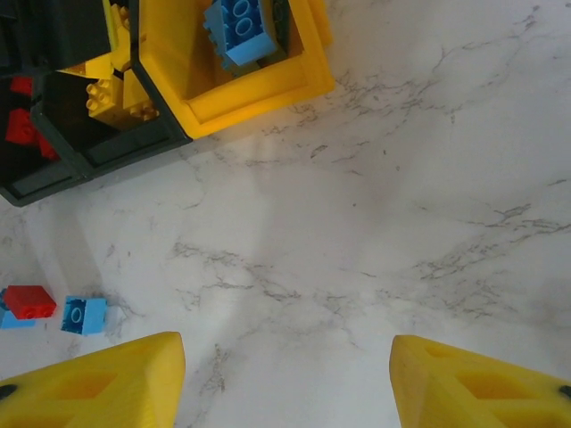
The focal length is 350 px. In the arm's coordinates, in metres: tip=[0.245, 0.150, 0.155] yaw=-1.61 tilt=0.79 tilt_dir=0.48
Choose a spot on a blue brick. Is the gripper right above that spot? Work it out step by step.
Blue brick: pixel (238, 24)
Spot straight below the gripper: (391, 323)
Offset right in the picture ~ -0.077 m
Offset up in the picture ~ 0.197 m
Picture right, in the arm's axes = (cos(yaw), sin(yaw)) = (cos(-1.61), sin(-1.61)) = (-0.039, -0.999)
Picture up, in the arm's axes = (-sin(yaw), cos(yaw)) = (0.999, -0.039)
Move = offset right * picture right + offset up * picture up = -0.077 * (-0.039, -0.999) + 0.197 * (0.999, -0.039) = (0.200, 0.069) m
New position = tip + move = (0.245, 0.150) + (0.200, 0.069) = (0.445, 0.219) m
Length of the move = sqrt(0.200**2 + 0.069**2) = 0.212 m
Lined up (within 0.02 m)? 0.212 >= 0.02, so no
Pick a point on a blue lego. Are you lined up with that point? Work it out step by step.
Blue lego: pixel (84, 314)
Spot straight below the gripper: (391, 323)
Offset right in the picture ~ -0.258 m
Offset up in the picture ~ 0.000 m
Picture right, in the arm's axes = (cos(yaw), sin(yaw)) = (cos(-1.61), sin(-1.61)) = (-0.039, -0.999)
Picture up, in the arm's axes = (-sin(yaw), cos(yaw)) = (0.999, -0.039)
Move = offset right * picture right + offset up * picture up = -0.258 * (-0.039, -0.999) + 0.000 * (0.999, -0.039) = (0.010, 0.258) m
New position = tip + move = (0.245, 0.150) + (0.010, 0.258) = (0.255, 0.408) m
Length of the move = sqrt(0.010**2 + 0.258**2) = 0.258 m
Lined up (within 0.02 m)? 0.258 >= 0.02, so no
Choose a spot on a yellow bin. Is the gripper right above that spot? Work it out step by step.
Yellow bin: pixel (207, 100)
Spot straight below the gripper: (391, 323)
Offset right in the picture ~ -0.111 m
Offset up in the picture ~ 0.156 m
Picture right, in the arm's axes = (cos(yaw), sin(yaw)) = (cos(-1.61), sin(-1.61)) = (-0.039, -0.999)
Picture up, in the arm's axes = (-sin(yaw), cos(yaw)) = (0.999, -0.039)
Move = offset right * picture right + offset up * picture up = -0.111 * (-0.039, -0.999) + 0.156 * (0.999, -0.039) = (0.160, 0.105) m
New position = tip + move = (0.245, 0.150) + (0.160, 0.105) = (0.405, 0.255) m
Length of the move = sqrt(0.160**2 + 0.105**2) = 0.191 m
Lined up (within 0.02 m)? 0.191 >= 0.02, so no
